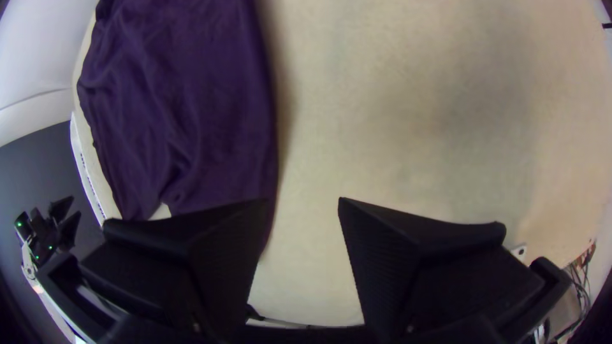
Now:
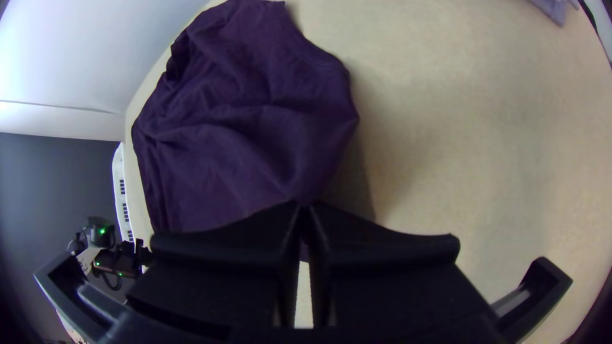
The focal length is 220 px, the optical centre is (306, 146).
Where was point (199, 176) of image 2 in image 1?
[131, 101]
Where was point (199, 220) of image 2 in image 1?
[138, 151]
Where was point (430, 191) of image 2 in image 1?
[366, 41]
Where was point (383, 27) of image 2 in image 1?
out of view
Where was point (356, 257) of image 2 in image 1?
on the gripper
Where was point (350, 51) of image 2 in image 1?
out of view
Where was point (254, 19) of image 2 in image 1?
out of view
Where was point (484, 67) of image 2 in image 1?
out of view
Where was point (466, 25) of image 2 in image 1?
out of view
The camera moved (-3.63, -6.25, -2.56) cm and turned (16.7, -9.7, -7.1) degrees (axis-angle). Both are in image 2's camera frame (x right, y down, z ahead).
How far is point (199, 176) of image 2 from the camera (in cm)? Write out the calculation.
In image 1: (131, 101)
Lens distortion: too large to triangulate
Estimated depth ≈ 31.2 cm
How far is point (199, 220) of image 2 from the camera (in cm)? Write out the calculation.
In image 1: (138, 151)
Lens distortion: too large to triangulate
Estimated depth ≈ 31.8 cm
